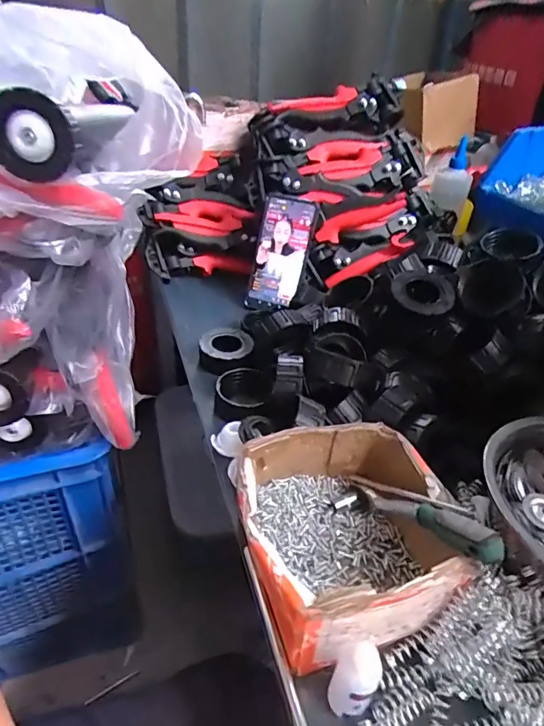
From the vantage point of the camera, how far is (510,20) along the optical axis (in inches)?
40.20

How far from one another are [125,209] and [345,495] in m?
0.324

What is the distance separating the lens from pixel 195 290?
0.758m

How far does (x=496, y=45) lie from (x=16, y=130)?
1.099 m

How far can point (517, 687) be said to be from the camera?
0.998ft

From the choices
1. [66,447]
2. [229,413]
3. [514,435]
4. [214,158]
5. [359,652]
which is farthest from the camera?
[214,158]

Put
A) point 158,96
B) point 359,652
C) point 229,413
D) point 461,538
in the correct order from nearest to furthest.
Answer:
1. point 359,652
2. point 461,538
3. point 158,96
4. point 229,413

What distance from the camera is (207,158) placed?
2.618ft

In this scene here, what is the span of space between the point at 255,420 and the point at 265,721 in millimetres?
262

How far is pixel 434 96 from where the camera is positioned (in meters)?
0.900

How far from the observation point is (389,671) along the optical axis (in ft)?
1.043

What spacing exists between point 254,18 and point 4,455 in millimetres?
1330

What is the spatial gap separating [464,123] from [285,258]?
558 millimetres

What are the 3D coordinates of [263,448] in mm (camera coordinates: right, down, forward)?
(-7, 69, 382)

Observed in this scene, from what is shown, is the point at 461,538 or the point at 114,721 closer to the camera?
the point at 461,538

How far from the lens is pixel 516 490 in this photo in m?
0.409

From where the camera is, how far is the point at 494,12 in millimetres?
1008

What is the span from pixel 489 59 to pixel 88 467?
118.8cm

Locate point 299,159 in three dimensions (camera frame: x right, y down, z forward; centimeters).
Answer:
(4.3, -31.5, 73.1)

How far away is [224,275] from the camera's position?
2.553ft

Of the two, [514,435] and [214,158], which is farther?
[214,158]

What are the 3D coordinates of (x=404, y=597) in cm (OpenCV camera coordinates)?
(8.2, 14.5, 29.1)

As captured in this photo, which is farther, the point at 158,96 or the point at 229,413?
the point at 229,413
